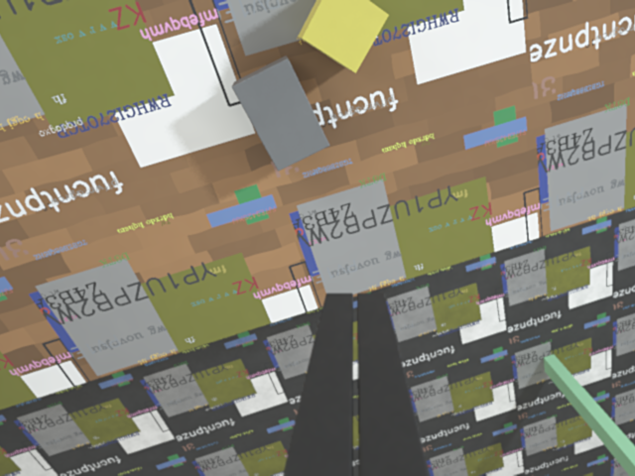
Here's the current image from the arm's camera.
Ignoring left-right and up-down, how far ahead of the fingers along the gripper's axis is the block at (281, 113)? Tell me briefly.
Approximately 0.276 meters.
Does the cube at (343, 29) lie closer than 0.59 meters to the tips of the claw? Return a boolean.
True
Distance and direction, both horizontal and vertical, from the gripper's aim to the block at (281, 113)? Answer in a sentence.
Shift 0.060 meters to the left and 0.014 meters up.
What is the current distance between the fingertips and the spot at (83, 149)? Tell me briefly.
Approximately 0.368 meters.
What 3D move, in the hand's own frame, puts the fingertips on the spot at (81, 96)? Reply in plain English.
0.224 meters to the left, 0.026 meters up and 0.284 meters forward, gripper frame.
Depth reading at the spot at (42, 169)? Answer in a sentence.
It's roughly 0.391 meters from the lens.
